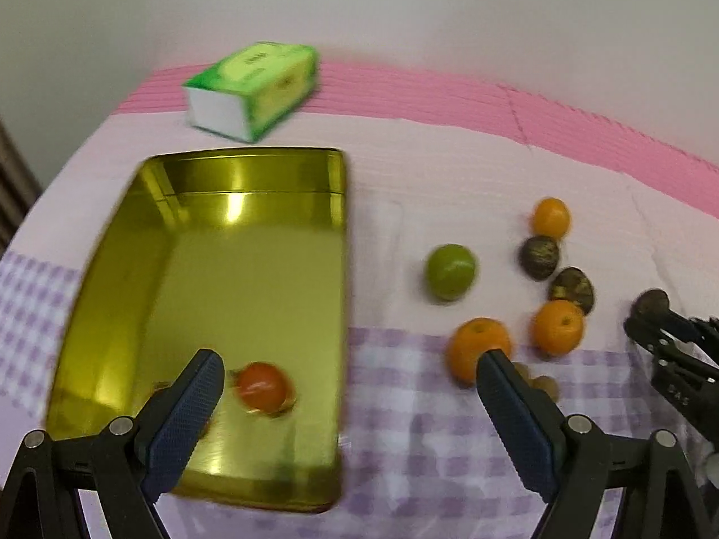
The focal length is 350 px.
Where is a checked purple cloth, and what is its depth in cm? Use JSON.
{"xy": [429, 470], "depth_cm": 17.1}
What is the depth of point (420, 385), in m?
0.201
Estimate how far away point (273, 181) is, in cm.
27.9
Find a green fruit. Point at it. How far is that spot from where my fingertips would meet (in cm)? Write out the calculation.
Where the fingertips would meet: pixel (349, 348), depth ≈ 13.1 cm
Green fruit: pixel (451, 269), depth ≈ 21.8 cm
Forward = object depth - fingertip depth = 21.8 - 13.1 = 8.7 cm
Right of the fingertips ≈ 6.5 cm
Down from the fingertips ≈ -2.7 cm
Distance = √(forward² + right² + down²) = √(8.7² + 6.5² + (-2.7)²) = 11.2 cm
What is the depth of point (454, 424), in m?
0.187
